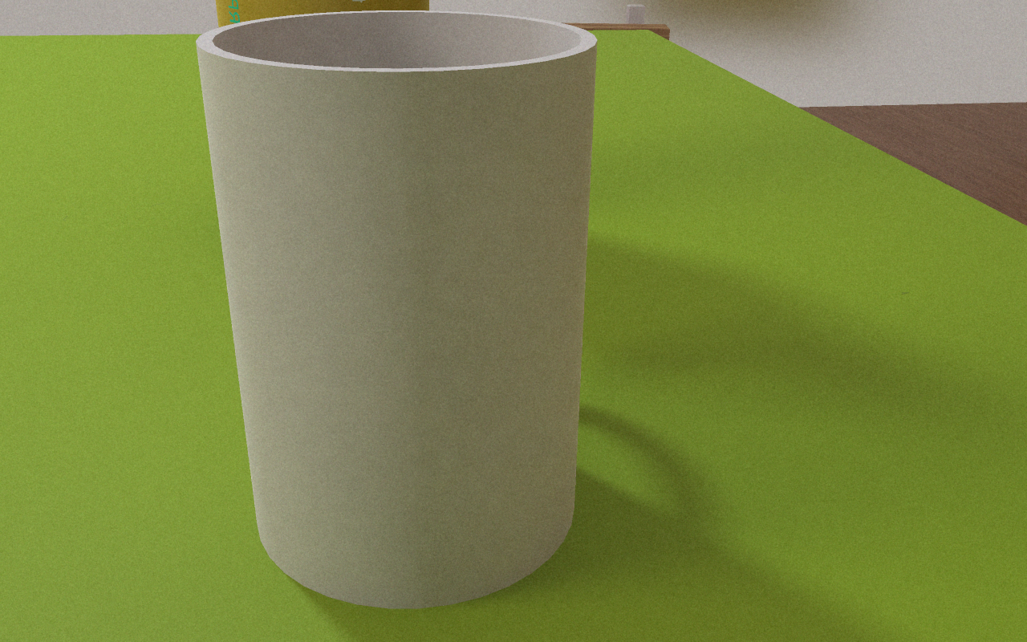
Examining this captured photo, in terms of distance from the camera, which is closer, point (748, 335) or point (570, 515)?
point (570, 515)

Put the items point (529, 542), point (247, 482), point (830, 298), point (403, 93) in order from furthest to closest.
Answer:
point (830, 298)
point (247, 482)
point (529, 542)
point (403, 93)

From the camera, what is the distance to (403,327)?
6.82 inches

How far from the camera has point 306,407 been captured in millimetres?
185

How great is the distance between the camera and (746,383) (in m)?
0.294

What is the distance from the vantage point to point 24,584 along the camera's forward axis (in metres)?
0.207

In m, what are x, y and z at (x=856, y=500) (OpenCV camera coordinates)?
(0.087, 0.046, 0.239)

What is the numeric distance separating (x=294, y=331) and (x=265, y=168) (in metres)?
0.031

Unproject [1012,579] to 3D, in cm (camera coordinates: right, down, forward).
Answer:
(11.3, 5.8, 21.3)

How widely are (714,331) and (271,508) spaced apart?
17.7 centimetres

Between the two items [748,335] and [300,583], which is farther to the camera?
[748,335]

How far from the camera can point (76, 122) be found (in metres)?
0.590

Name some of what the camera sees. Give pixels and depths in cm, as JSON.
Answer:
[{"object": "mug", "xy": [405, 290], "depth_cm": 17.0}]

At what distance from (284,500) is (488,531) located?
1.73 inches

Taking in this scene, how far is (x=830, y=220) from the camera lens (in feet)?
1.436

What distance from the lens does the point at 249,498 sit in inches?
9.31

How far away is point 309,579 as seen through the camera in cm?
20.6

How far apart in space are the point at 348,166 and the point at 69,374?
0.179 m
